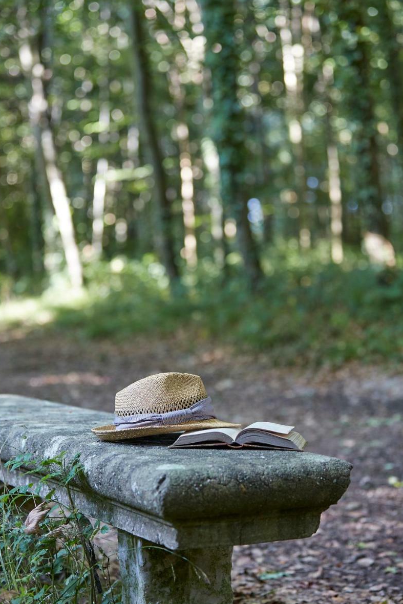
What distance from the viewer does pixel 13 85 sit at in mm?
23067

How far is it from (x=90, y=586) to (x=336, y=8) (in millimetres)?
10261

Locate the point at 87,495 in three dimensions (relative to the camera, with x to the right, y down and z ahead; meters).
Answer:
(-0.43, 0.73, 2.57)

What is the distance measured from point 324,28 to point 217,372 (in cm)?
646

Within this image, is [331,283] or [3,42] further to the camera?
[3,42]

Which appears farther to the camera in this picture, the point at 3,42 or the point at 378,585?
the point at 3,42

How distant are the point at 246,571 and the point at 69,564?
170 centimetres

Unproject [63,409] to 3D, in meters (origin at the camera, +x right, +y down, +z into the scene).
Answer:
(-0.81, 0.63, 3.99)

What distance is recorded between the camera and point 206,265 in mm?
18030

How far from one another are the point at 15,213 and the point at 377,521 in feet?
112

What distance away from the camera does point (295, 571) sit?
391cm

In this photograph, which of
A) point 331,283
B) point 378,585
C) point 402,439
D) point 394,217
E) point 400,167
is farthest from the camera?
point 394,217

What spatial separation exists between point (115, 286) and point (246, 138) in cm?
594

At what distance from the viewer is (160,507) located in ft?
6.73

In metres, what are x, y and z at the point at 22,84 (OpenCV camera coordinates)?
(-6.04, -7.36, 22.88)

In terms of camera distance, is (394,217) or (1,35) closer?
(1,35)

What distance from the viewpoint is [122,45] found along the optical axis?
2625 centimetres

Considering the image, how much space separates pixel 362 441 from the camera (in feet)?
21.8

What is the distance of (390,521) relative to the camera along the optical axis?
4.61 m

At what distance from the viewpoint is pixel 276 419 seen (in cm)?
778

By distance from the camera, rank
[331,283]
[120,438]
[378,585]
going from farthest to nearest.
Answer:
[331,283]
[378,585]
[120,438]

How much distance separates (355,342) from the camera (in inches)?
398

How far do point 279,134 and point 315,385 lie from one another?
28384 mm
